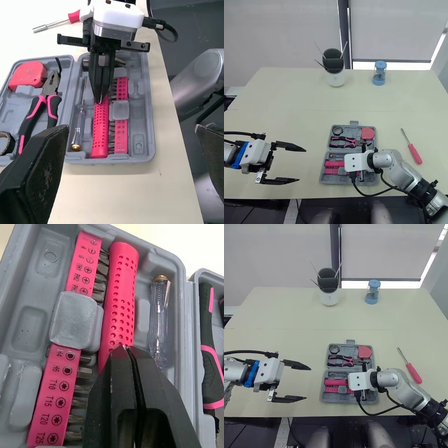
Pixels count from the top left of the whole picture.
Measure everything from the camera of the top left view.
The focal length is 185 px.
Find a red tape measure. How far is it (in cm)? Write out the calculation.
Location: (25, 75)
Edge pixels: (11, 77), (46, 72)
Span in pixels = √((46 − 11)² + (77 − 72)²) = 35 px
Actual span ≈ 6.2 cm
Distance from the camera = focal length × actual span / span in pixels = 185 × 6.2 / 35 = 32.8 cm
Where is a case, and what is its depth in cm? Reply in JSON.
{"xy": [147, 131], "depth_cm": 23.2}
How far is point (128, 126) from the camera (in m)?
0.24
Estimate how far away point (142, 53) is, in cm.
29.8
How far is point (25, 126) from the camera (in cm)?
25.8
